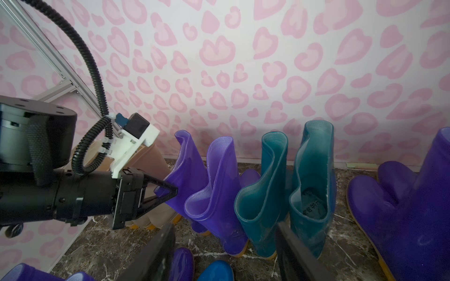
the purple boot at (399, 208) separation from fingertips	0.360 metres
forward gripper travel left to the teal boot at (258, 198)	0.111 metres
